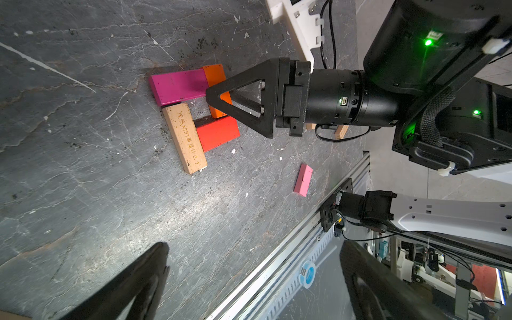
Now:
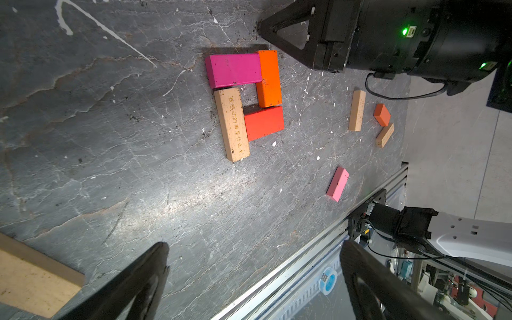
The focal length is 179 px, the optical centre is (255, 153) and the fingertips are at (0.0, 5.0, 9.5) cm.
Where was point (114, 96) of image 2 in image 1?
[49, 126]
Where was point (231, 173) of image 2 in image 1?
[191, 185]
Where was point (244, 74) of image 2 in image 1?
[191, 89]
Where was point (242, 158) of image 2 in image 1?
[200, 169]
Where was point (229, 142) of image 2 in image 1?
[183, 155]
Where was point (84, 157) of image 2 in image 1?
[19, 192]
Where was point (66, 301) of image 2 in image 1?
out of view
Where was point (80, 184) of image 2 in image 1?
[16, 222]
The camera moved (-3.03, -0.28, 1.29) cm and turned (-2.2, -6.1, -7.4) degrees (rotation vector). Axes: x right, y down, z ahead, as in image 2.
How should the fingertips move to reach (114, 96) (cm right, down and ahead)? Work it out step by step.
In image 1: (49, 126)
Lens distortion: small
Corrected for the turn = (49, 126) rotated by (2.2, 6.1, 7.4) degrees = (92, 99)
Parallax in x = 92 − 114 = -22 px
Pixels from centre = 92 − 255 = -163 px
Depth = (focal length × move right − pixels from centre × move ahead) / parallax = (179 × (-3.03) − (-163) × 1.29) / (-22) = (-542.37 − (-210.27)) / (-22) = -332.1 / (-22) = 15.1 cm
Right of the camera ≈ -11.9 cm
Down from the camera ≈ -4.5 cm
From the fingertips = (right, down, depth) − fingertips = (-11.9, -4.5, 15.1) − (0.0, 5.0, 9.5) = (-11.9, -9.5, 5.6) cm
Is that point where the fingertips would close? no
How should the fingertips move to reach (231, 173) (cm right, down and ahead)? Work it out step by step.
In image 1: (191, 185)
Lens distortion: small
Corrected for the turn = (191, 185) rotated by (2.2, 6.1, 7.4) degrees = (209, 170)
Parallax in x = 209 − 231 = -22 px
Pixels from centre = 209 − 255 = -46 px
Depth = (focal length × move right − pixels from centre × move ahead) / parallax = (179 × (-3.03) − (-46) × 1.29) / (-22) = (-542.37 − (-59.34)) / (-22) = -483.03 / (-22) = 22.0 cm
Right of the camera ≈ -2.9 cm
Down from the camera ≈ 2.3 cm
From the fingertips = (right, down, depth) − fingertips = (-2.9, 2.3, 22.0) − (0.0, 5.0, 9.5) = (-2.9, -2.7, 12.5) cm
Is that point where the fingertips would close? no
